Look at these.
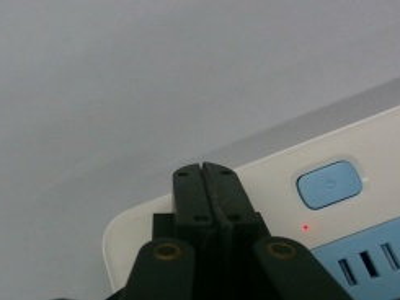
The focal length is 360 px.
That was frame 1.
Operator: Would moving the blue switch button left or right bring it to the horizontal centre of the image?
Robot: left
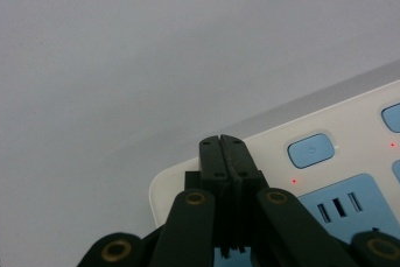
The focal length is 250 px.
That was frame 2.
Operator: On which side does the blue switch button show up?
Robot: right
